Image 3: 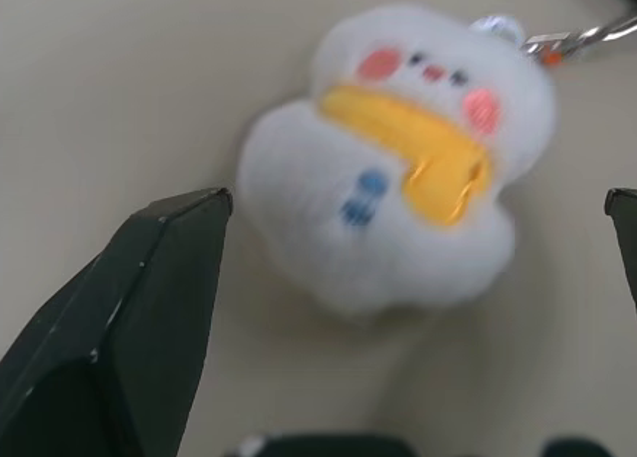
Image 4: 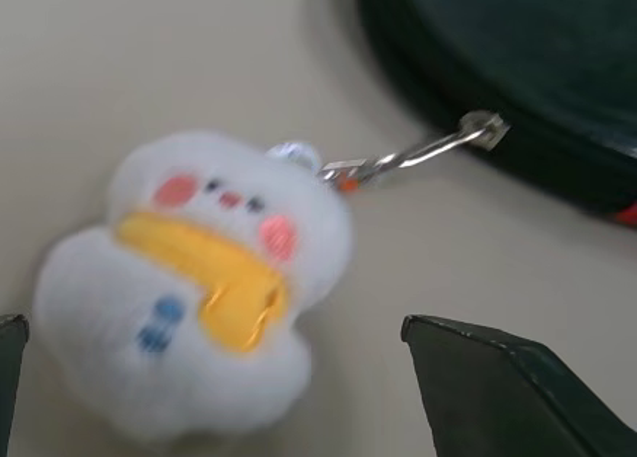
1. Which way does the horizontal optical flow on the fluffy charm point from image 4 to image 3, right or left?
right
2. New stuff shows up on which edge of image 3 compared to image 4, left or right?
left
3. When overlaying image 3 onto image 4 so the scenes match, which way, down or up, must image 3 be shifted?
down
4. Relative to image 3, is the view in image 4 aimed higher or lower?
higher
